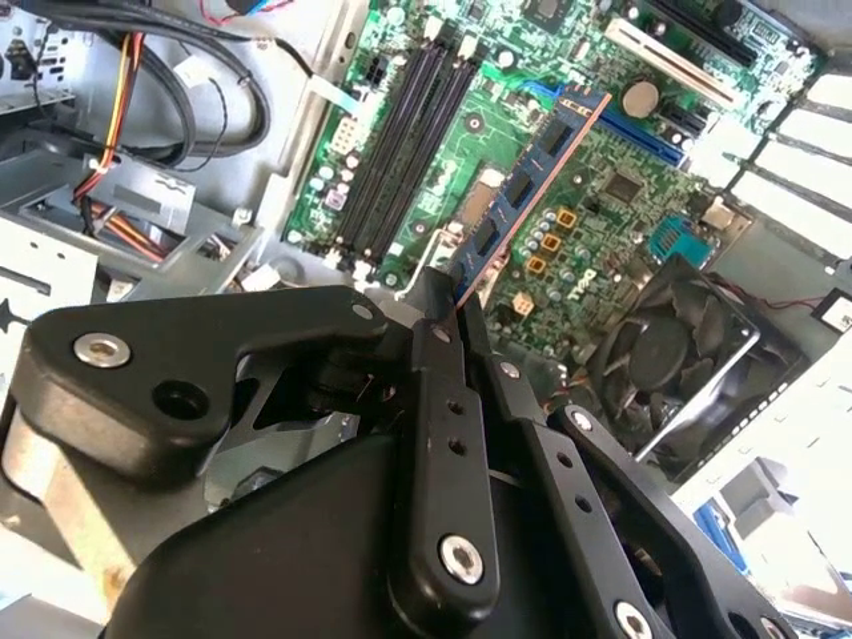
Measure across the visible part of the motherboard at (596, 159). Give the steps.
Real size ≈ 24.5 cm
Edges: (352, 63), (729, 212)
Apparent size = √((729 - 352)² + (212 - 63)²) = 405 px
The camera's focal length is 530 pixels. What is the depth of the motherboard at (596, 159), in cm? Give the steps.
Distance from the camera = focal length · real size / apparent size = 530 · 24.5 / 405 = 32.1 cm
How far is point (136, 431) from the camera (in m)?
0.06
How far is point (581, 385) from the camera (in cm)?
36.9
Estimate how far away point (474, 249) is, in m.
0.15
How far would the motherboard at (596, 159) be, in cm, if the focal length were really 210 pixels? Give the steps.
Distance from the camera = focal length · real size / apparent size = 210 · 24.5 / 405 = 12.7 cm
